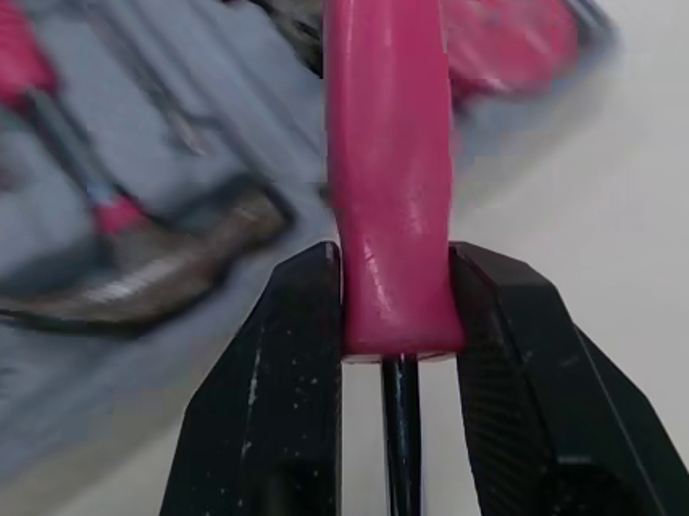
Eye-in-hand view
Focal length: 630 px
Input: Out of the spot at pixel column 220, row 147 and the spot at pixel column 23, row 418, which one is the farther away?
Output: the spot at pixel column 220, row 147
Input: The spot at pixel column 10, row 347 to the spot at pixel column 229, row 15, how far (centimetres)?
Output: 11.5 cm
Input: Please report the distance between the lens and the spot at pixel column 170, row 150. Report lengths in centimetres.
Output: 17.4 cm
Input: the spot at pixel column 229, row 15 or the spot at pixel column 126, row 195 nearer to camera
Output: the spot at pixel column 126, row 195
Input: Give me the depth of the spot at pixel column 71, row 515. Report lengths in centimetres.
Output: 15.3 cm
